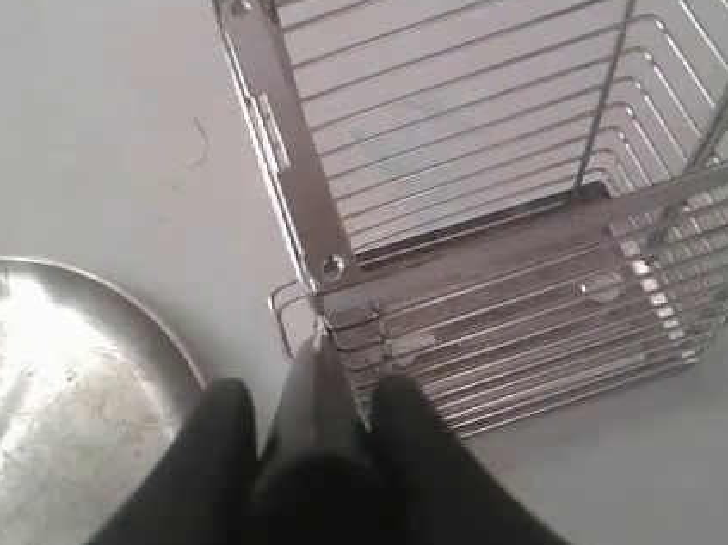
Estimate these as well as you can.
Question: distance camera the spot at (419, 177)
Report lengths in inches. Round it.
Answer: Roughly 18 in.

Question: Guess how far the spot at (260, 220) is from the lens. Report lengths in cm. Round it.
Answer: Somewhere near 44 cm.

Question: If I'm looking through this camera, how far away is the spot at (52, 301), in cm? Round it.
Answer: Roughly 40 cm.

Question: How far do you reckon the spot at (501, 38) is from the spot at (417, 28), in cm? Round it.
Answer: 5 cm

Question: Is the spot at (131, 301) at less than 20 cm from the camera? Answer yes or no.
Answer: No

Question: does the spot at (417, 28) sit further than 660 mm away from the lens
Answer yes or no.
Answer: No

